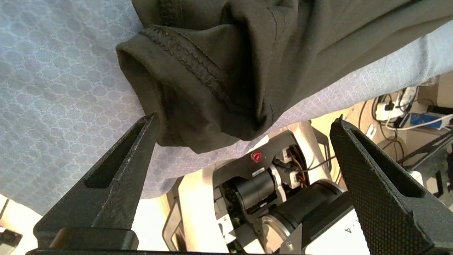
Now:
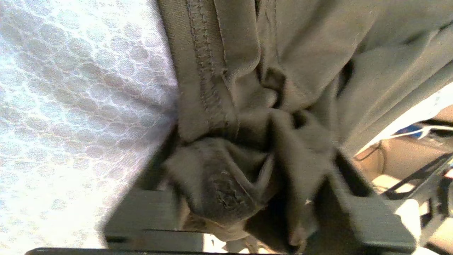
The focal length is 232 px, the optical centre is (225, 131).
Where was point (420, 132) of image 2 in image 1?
[439, 122]
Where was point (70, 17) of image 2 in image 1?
out of view
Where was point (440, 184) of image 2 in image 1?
[447, 158]
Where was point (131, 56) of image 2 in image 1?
out of view
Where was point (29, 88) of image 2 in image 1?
out of view
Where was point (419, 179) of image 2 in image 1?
[425, 153]
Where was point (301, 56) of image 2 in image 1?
out of view
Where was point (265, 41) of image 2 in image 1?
out of view
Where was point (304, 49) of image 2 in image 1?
out of view
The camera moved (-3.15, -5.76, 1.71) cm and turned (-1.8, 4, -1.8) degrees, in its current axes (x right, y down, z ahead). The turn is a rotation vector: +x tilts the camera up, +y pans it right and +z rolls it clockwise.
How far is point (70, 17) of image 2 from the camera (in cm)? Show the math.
Match in image 1: out of view, so can't triangulate
Depth ~ 7.9 cm
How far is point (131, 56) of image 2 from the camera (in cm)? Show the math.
Match in image 1: out of view, so can't triangulate
Depth ~ 8.9 cm
